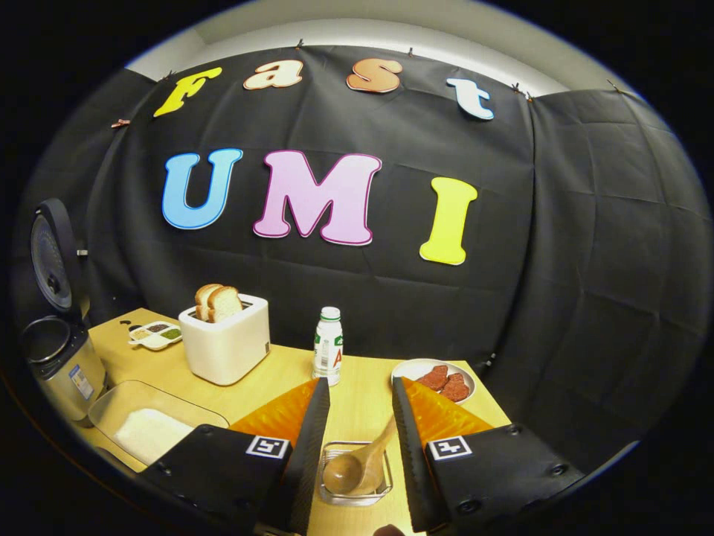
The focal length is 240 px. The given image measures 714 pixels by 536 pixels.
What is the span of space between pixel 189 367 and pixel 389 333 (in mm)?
577

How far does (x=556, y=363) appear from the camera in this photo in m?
0.566

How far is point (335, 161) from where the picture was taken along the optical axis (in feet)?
2.078

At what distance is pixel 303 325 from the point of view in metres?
0.690

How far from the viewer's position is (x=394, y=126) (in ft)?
2.069

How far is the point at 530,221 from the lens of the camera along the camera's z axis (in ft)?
2.303

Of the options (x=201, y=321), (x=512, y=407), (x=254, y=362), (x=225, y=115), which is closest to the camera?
(x=201, y=321)

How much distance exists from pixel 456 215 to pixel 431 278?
23.8cm

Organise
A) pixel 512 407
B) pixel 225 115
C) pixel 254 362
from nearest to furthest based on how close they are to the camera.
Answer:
pixel 254 362
pixel 225 115
pixel 512 407

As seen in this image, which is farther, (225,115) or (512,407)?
(512,407)

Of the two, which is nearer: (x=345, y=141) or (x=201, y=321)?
(x=201, y=321)

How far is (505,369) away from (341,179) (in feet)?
3.242

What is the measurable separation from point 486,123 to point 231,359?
3.725ft

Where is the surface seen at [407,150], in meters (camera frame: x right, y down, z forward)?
(0.154, -0.411, 0.642)

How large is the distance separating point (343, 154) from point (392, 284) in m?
0.463

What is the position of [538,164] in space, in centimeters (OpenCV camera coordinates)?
(71.4, -47.2, 65.9)

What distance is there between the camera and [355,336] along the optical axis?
2.314 ft

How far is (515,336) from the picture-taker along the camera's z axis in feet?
2.383

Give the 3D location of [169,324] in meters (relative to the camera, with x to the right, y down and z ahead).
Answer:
(-0.572, 0.190, 0.538)

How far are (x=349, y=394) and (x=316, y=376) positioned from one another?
3.36 inches

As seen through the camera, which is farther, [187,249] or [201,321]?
[187,249]

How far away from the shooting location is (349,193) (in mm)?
646

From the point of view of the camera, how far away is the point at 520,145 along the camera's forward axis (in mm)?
660
